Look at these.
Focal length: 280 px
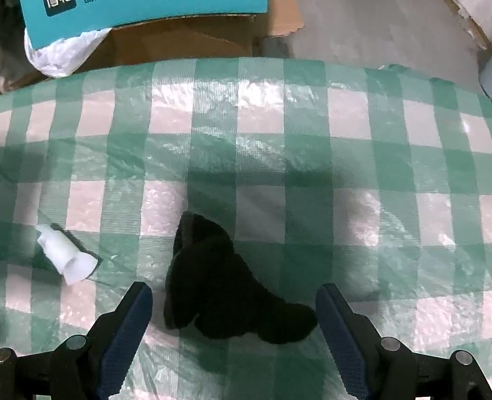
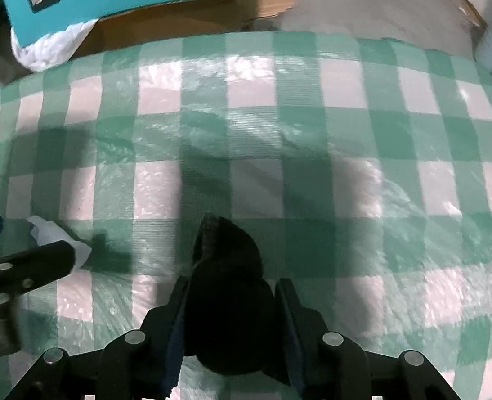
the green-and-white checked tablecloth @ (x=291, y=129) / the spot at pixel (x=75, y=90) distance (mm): 160
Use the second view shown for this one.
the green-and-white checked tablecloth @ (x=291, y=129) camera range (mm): 163
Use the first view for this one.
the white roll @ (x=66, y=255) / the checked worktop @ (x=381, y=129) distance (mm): 225
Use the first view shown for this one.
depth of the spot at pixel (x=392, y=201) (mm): 162
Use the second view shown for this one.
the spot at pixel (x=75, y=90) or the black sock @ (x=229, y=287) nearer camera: black sock @ (x=229, y=287)
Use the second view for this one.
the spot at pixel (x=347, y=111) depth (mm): 162
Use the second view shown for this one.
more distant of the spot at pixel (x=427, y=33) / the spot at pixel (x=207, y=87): spot at pixel (x=427, y=33)
